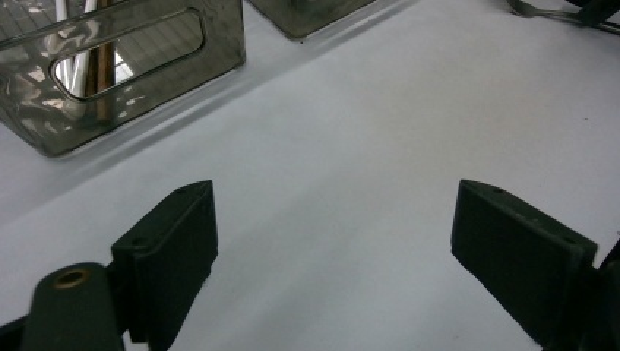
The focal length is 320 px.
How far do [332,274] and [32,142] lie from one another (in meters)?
0.185

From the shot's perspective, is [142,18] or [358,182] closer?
[142,18]

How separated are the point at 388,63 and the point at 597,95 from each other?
0.184 metres

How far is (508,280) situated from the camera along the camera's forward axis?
77mm

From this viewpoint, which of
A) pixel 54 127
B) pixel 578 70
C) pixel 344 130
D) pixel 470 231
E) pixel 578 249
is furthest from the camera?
pixel 578 70

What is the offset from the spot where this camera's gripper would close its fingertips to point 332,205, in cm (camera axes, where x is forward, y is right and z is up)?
(8.7, 0.5, -1.1)

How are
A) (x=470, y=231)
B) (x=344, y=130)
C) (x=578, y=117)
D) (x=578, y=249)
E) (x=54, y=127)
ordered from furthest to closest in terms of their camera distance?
(x=578, y=117) > (x=344, y=130) > (x=54, y=127) > (x=470, y=231) > (x=578, y=249)

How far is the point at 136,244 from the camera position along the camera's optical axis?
65 mm

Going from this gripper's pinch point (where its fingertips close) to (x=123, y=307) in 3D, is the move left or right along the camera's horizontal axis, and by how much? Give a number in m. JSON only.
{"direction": "left", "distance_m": 0.048}

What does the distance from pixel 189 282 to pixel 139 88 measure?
6.29 inches

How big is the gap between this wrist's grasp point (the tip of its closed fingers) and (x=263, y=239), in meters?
0.087

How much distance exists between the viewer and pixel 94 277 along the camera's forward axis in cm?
6.2

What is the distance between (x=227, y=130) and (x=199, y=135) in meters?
0.019

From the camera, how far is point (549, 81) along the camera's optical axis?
27.4 cm

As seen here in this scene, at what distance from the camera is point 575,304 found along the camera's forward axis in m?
0.063

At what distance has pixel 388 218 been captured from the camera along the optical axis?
20.0 centimetres

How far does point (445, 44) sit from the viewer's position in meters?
0.282

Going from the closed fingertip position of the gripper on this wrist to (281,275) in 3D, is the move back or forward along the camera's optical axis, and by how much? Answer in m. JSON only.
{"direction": "forward", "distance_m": 0.065}

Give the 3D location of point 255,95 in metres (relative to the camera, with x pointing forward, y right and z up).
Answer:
(0.235, -0.041, 0.059)

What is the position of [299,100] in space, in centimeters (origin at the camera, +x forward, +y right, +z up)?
(23.7, -0.8, 5.6)

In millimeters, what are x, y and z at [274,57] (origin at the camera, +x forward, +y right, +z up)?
(254, -29, 95)

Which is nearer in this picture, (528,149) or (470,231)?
(470,231)

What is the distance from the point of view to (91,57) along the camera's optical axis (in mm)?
216

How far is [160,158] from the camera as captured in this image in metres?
0.204

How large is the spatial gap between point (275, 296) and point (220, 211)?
60mm

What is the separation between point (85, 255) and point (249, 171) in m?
0.101

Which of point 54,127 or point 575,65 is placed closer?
point 54,127
